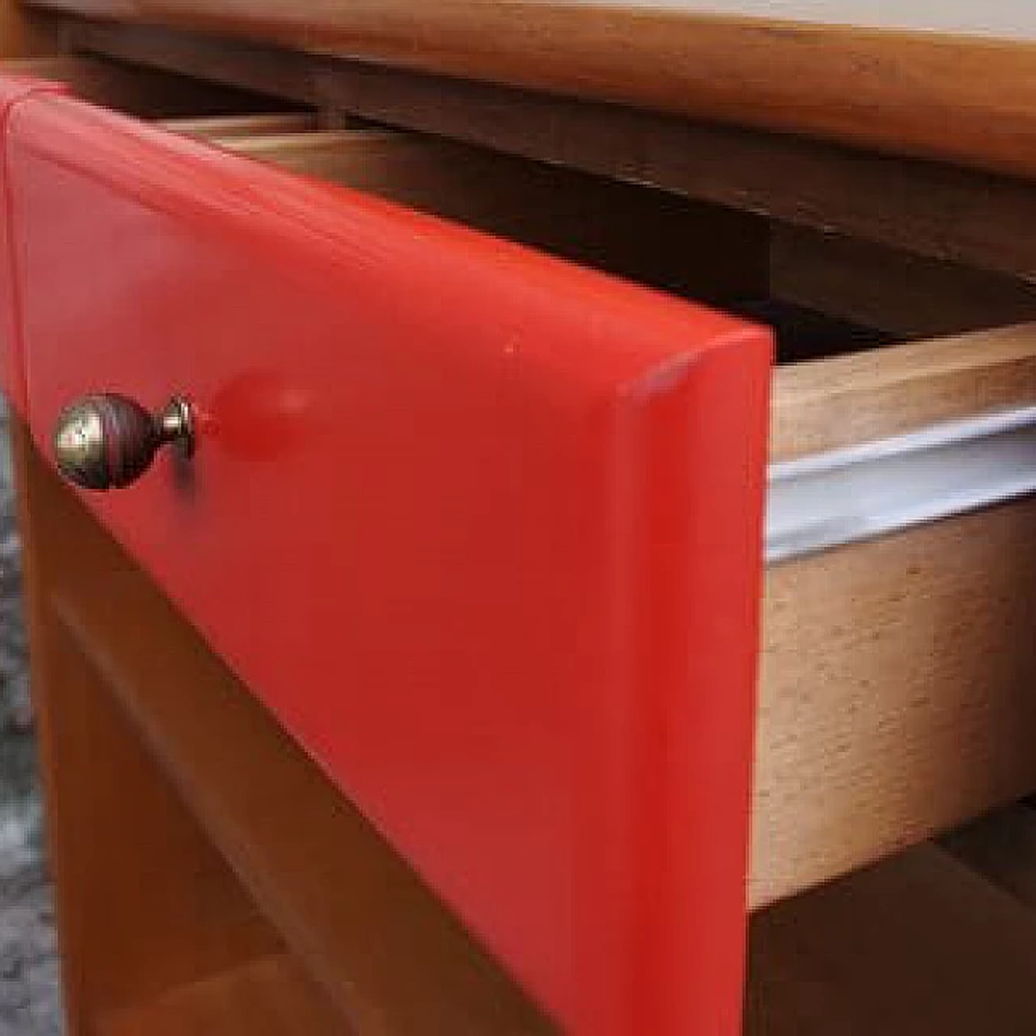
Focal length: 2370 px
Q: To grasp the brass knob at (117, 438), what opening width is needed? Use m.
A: 0.031
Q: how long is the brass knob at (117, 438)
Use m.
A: 0.047
